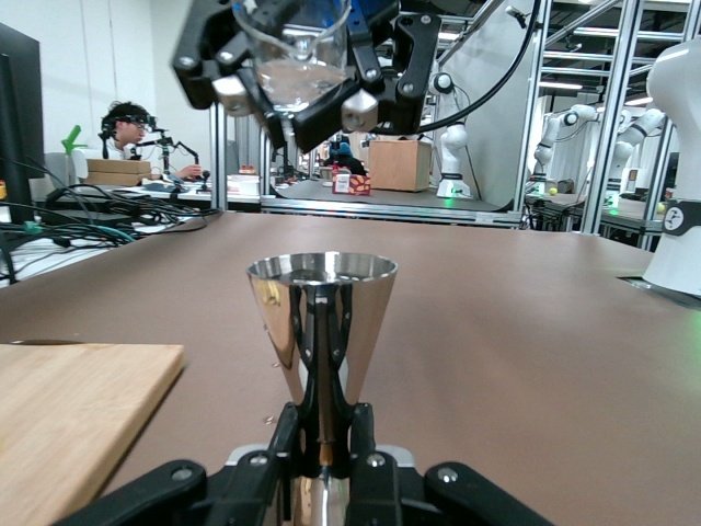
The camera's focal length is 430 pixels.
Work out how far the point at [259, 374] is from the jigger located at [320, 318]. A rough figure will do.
26 cm
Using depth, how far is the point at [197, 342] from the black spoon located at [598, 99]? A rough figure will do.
not in frame
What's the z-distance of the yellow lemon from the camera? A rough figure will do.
yellow lemon not found
